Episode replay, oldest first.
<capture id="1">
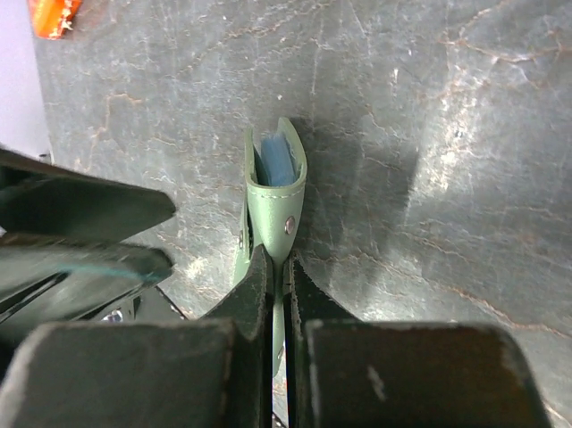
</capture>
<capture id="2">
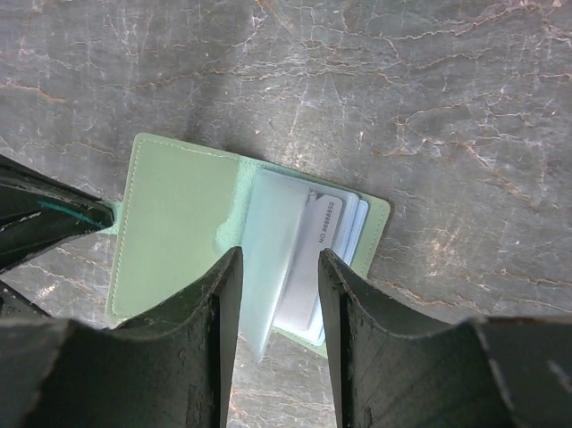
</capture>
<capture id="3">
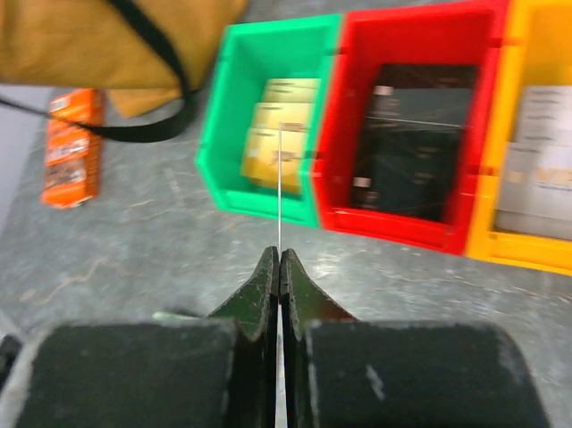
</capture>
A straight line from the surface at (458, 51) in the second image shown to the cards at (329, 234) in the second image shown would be 0.121 metres long.
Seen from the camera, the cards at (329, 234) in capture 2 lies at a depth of 0.211 metres.
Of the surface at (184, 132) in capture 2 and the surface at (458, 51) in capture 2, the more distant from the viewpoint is the surface at (184, 132) in capture 2.
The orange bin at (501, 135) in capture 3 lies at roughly 0.225 metres from the camera.
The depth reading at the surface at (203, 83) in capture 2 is 0.234 metres.
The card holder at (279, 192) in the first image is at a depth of 0.117 metres.
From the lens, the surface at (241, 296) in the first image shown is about 0.094 metres away.
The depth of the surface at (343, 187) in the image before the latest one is 0.210 metres.
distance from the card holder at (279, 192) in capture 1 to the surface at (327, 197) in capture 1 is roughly 0.062 metres
